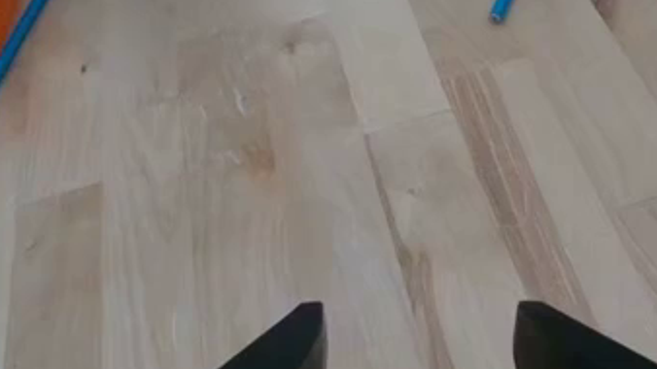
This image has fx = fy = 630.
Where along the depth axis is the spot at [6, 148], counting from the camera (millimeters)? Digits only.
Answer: 376
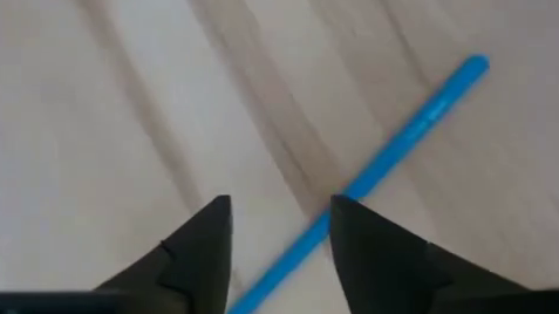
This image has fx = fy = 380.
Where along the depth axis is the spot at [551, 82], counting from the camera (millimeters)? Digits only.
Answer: 157
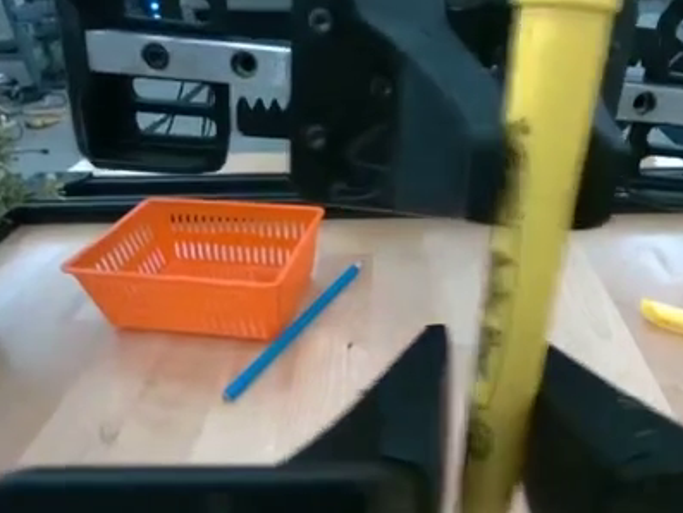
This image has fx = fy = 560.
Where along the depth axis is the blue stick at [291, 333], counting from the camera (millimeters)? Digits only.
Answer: 409
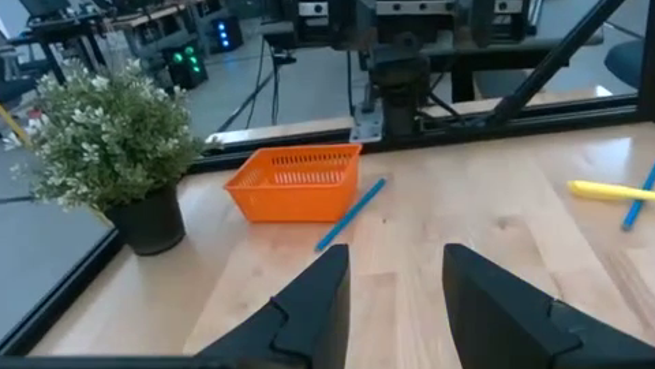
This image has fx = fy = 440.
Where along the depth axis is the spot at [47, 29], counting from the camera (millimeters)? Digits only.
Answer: 3718
